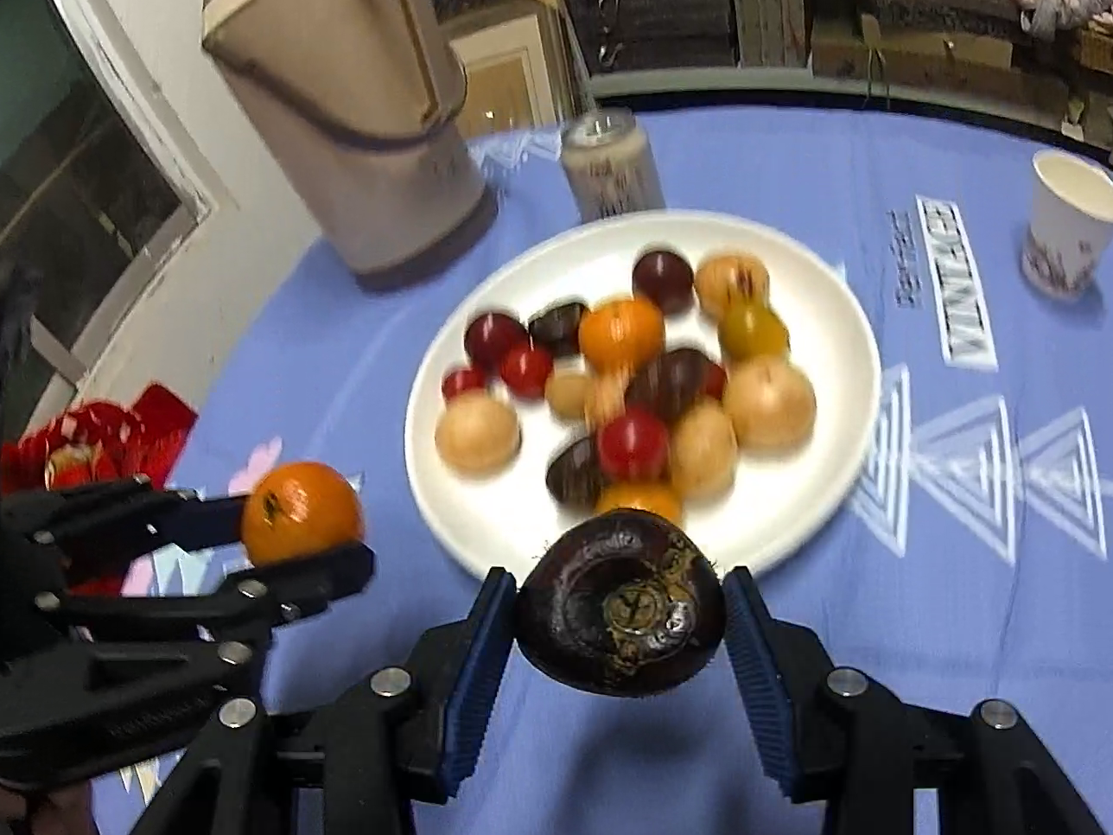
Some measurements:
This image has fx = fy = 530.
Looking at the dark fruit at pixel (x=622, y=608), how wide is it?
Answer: 4.3 centimetres.
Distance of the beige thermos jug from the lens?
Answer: 23.9 centimetres.
